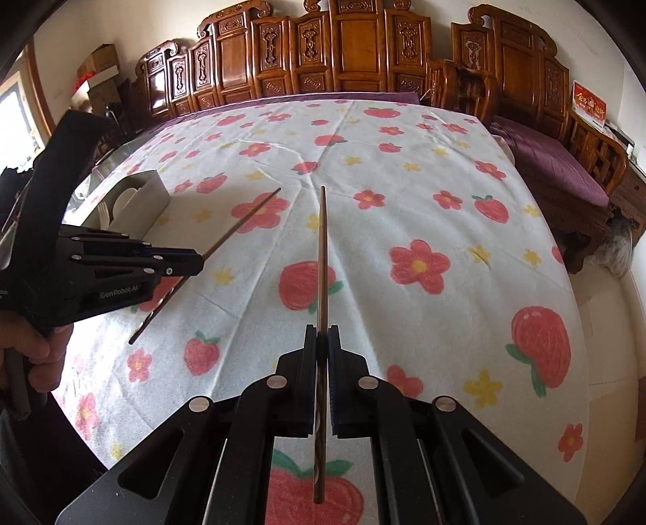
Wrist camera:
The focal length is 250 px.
distant one of the spot at 485,312, the spot at 148,295 = The spot at 485,312.
Euclidean the spot at 225,335–the spot at 485,312 = 21.0 centimeters.
the spot at 357,166 or the spot at 190,254 farther away = The spot at 357,166.
depth reading for the spot at 225,335 = 18.2 centimeters.
lens-to-spot at 437,373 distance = 14.8 centimeters.
